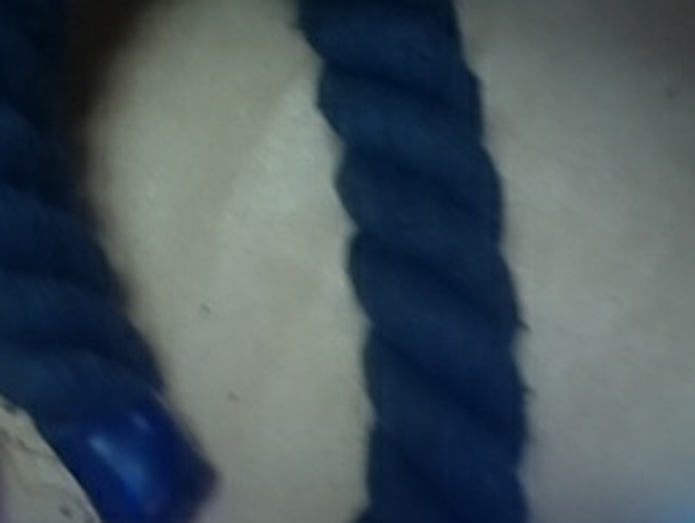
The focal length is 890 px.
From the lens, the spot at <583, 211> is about 10.0 centimetres away.
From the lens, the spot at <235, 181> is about 10.8 centimetres away.
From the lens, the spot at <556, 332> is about 9.8 centimetres away.
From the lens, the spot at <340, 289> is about 10.4 centimetres away.
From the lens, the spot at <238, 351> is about 10.4 centimetres away.
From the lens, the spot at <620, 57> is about 10.0 centimetres away.
